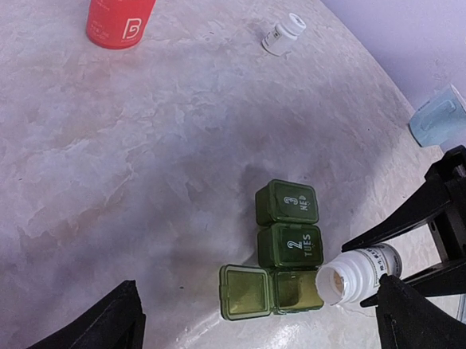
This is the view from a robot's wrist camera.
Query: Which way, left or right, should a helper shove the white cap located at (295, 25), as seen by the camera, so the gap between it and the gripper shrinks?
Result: Left.
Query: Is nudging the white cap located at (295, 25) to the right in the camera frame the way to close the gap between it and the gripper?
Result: No.
